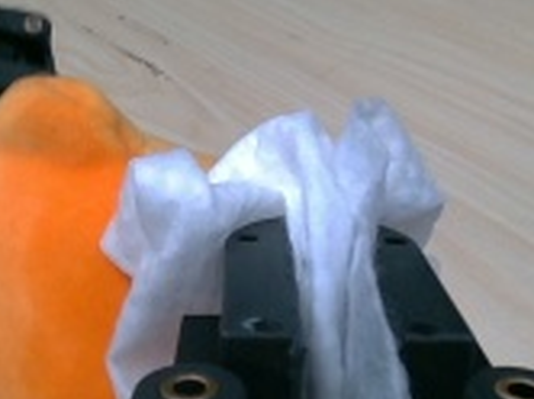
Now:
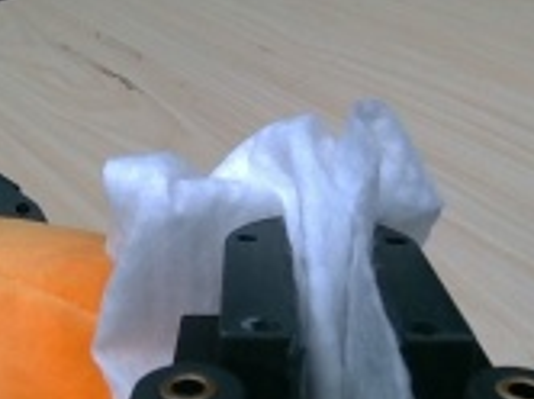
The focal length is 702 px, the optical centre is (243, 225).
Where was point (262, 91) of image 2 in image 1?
[292, 80]
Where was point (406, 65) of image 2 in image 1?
[441, 57]
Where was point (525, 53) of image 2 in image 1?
out of view
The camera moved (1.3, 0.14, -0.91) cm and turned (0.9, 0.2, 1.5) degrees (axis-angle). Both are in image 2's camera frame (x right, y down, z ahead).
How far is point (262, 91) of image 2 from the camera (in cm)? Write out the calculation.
Match in image 1: (292, 80)
Lens distortion: small
With the camera's turn undone = (292, 80) rotated by (-0.9, -0.2, -1.5) degrees = (286, 90)
Shift in x = 286 − 262 = 24 px
Pixels from centre = 286 − 243 = 43 px
Depth = (focal length × move right − pixels from centre × move ahead) ÷ shift = (702 × 1.3 − 43 × (-0.91)) ÷ 24 = (912.6 − (-39.13)) ÷ 24 = 951.73 ÷ 24 = 39.7 cm
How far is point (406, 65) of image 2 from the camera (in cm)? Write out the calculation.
Match in image 1: (441, 57)
Lens distortion: small
With the camera's turn undone = (441, 57) rotated by (-0.9, -0.2, -1.5) degrees = (433, 64)
Shift in x = 433 − 406 = 27 px
Pixels from centre = 433 − 243 = 190 px
Depth = (focal length × move right − pixels from centre × move ahead) ÷ shift = (702 × 1.3 − 190 × (-0.91)) ÷ 27 = (912.6 − (-172.9)) ÷ 27 = 1085.5 ÷ 27 = 40.2 cm
